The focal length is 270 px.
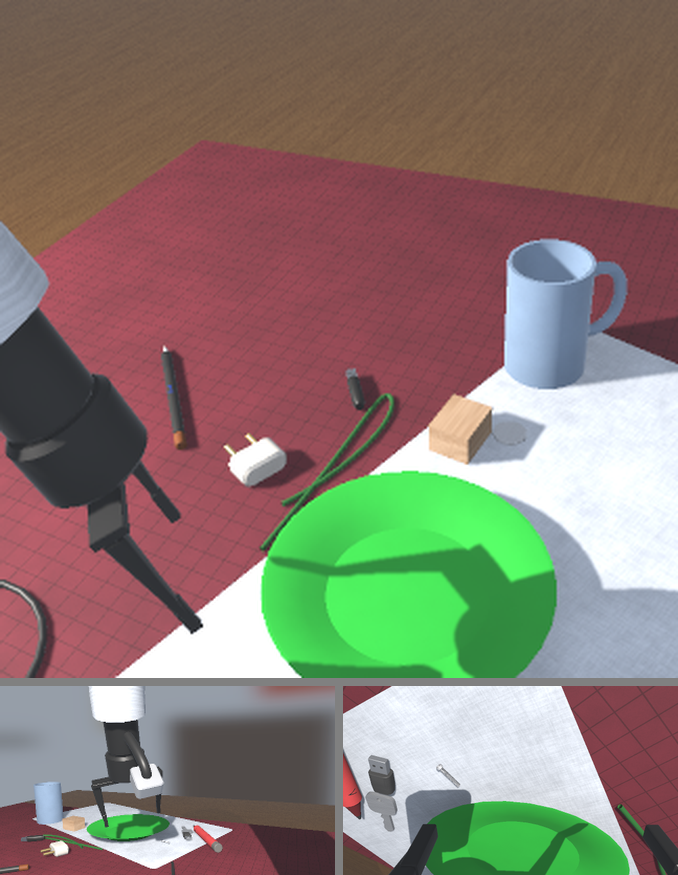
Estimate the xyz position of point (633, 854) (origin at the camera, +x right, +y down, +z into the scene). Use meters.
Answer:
(0.105, 0.064, 0.229)

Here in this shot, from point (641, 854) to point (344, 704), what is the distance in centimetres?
24.6

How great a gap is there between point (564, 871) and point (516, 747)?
0.15 meters

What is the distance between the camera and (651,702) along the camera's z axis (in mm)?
137

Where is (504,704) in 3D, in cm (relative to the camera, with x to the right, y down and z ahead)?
(-0.3, -4.2, 15.3)

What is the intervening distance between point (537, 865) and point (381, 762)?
163 millimetres

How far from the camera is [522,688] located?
5.68 inches

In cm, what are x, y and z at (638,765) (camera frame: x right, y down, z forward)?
(7.9, -0.9, 16.5)

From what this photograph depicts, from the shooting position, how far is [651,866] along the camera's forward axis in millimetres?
236

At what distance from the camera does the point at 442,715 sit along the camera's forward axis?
165 millimetres

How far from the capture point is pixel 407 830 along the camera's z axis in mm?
260

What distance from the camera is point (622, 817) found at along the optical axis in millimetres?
200

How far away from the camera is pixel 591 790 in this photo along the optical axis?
0.19 metres

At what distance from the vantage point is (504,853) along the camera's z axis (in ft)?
0.83

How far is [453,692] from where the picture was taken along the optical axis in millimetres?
153
